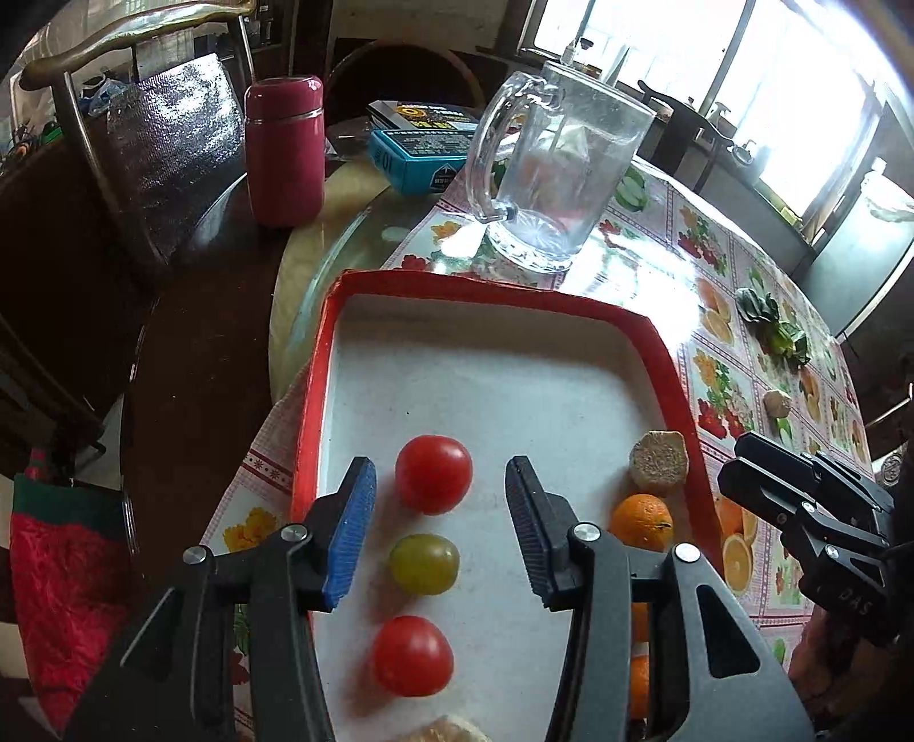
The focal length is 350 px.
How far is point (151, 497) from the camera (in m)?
0.142
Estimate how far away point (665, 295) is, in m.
0.283
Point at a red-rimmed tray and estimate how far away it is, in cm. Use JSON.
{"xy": [312, 434], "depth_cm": 13.4}
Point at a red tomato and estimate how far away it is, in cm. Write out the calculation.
Position in the image: (433, 481)
Edges: (395, 475), (472, 475)
Apparent size = 472 - 395 = 77 px
Real size ≈ 3.1 cm
Depth = focal length · real size / apparent size = 350 · 3.1 / 77 = 14.1 cm
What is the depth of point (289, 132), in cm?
20.3
